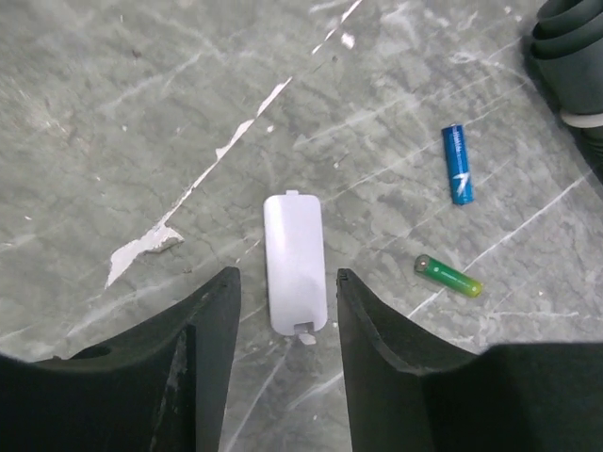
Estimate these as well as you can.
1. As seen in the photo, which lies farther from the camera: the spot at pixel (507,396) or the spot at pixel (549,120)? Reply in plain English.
It's the spot at pixel (549,120).
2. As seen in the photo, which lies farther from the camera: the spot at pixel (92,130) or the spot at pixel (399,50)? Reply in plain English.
It's the spot at pixel (399,50).
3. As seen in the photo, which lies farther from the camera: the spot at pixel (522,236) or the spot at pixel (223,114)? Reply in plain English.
It's the spot at pixel (522,236).
